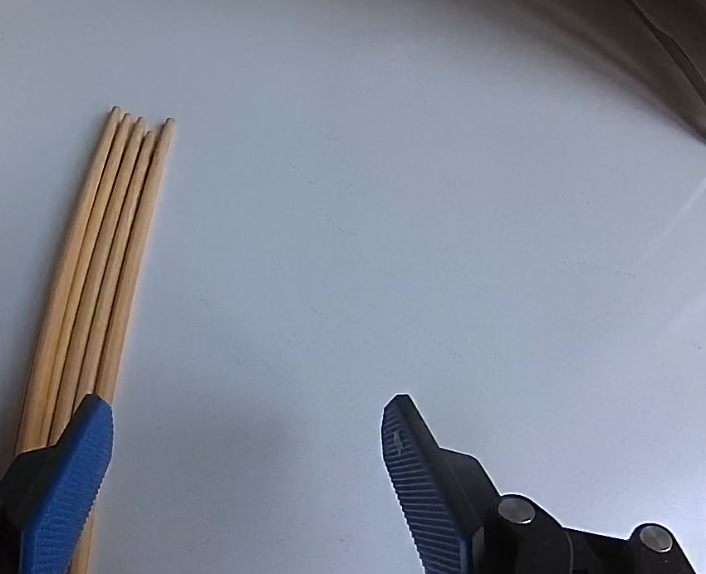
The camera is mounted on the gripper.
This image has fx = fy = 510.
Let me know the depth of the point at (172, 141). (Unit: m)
About 0.213 m.
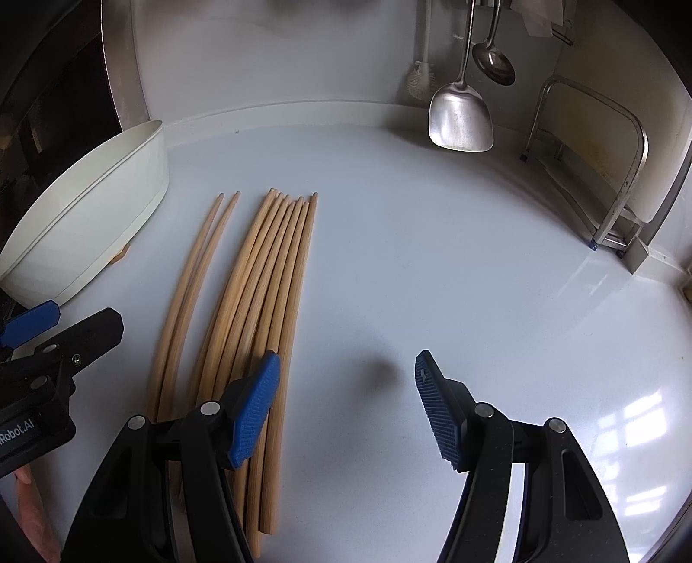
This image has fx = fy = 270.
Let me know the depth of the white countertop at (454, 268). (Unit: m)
About 0.173 m.
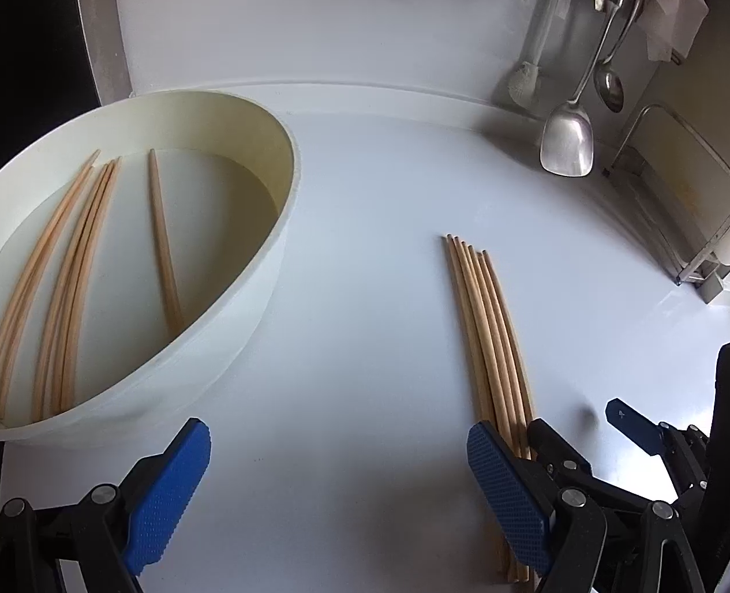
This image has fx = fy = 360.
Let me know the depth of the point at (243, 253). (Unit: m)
About 0.205 m.
